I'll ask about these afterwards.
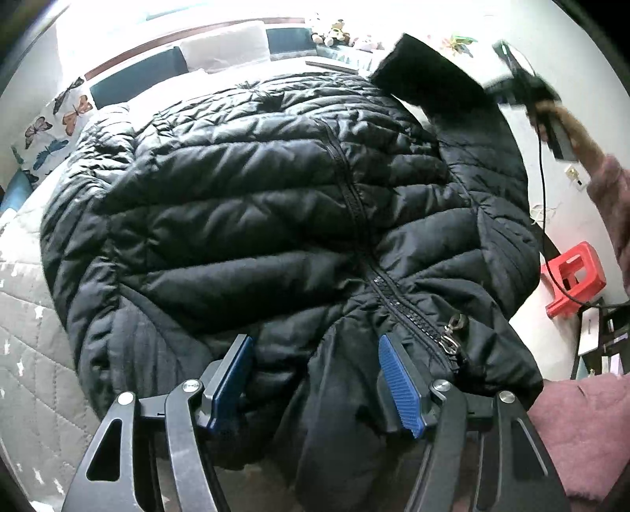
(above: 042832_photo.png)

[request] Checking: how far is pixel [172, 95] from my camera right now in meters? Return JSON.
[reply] {"result_m": 0.287}
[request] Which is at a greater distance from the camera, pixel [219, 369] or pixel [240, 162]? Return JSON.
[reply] {"result": "pixel [240, 162]"}
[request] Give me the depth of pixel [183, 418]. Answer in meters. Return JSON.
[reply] {"result_m": 0.053}
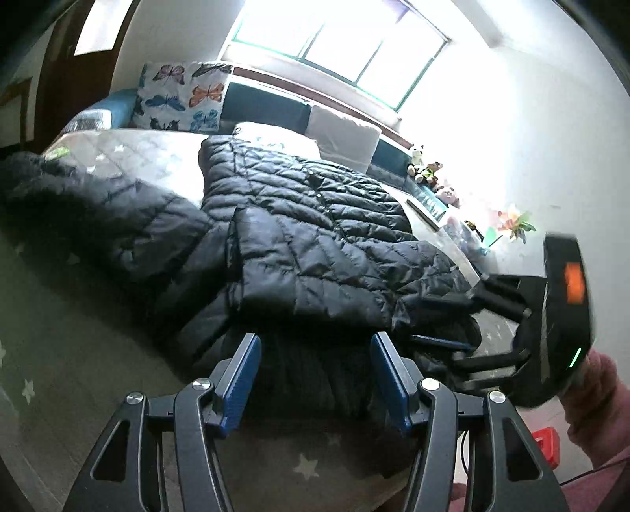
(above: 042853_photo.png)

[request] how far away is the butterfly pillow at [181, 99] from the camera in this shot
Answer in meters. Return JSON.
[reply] {"result_m": 0.995}
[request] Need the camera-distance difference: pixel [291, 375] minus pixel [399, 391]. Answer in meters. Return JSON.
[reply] {"result_m": 0.091}
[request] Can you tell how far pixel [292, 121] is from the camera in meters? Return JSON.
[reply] {"result_m": 1.441}
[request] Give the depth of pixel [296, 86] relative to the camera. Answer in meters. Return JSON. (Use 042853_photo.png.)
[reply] {"result_m": 1.466}
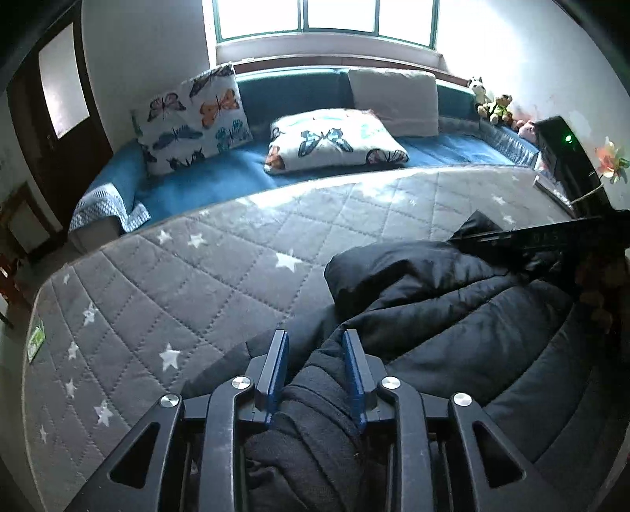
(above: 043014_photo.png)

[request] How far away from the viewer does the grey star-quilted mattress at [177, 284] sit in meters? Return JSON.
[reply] {"result_m": 0.219}
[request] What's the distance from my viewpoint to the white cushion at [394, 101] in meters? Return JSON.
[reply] {"result_m": 1.085}
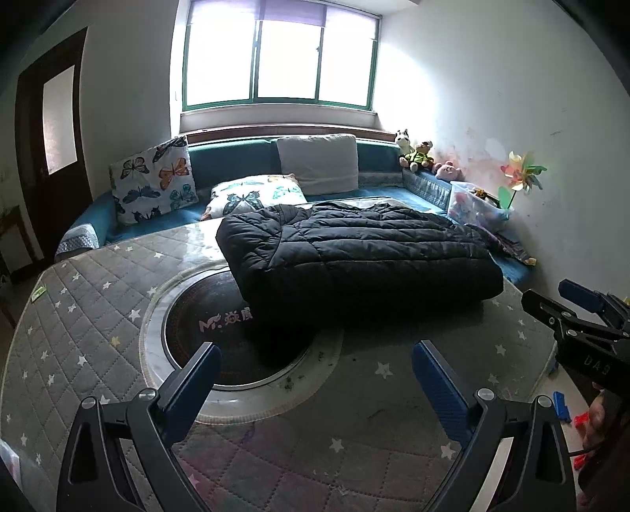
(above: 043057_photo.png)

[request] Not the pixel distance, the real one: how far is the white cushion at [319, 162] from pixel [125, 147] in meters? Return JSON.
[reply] {"result_m": 1.374}
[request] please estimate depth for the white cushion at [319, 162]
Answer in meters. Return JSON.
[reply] {"result_m": 1.532}
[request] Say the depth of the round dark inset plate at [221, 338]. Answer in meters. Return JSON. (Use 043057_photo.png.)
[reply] {"result_m": 0.325}
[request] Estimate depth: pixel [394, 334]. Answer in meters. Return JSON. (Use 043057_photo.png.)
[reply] {"result_m": 0.366}
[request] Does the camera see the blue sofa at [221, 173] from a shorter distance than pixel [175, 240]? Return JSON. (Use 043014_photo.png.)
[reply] {"result": false}
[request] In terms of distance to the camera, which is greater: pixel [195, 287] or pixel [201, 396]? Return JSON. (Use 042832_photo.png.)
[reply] {"result": "pixel [195, 287]"}
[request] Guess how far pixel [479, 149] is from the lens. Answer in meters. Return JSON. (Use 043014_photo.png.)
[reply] {"result_m": 1.111}
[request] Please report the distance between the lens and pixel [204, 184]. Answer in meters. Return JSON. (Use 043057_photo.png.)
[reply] {"result_m": 1.384}
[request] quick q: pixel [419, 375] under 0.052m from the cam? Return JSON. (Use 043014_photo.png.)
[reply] {"result": false}
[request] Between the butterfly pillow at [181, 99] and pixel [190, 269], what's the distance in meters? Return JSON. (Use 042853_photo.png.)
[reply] {"result_m": 1.479}
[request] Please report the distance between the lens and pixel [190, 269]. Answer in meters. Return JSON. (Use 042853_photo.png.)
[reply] {"result_m": 0.173}
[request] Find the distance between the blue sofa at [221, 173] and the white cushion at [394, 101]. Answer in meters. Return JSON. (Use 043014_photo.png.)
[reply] {"result_m": 1.043}
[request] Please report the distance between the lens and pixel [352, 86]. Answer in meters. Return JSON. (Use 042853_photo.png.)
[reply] {"result_m": 1.860}
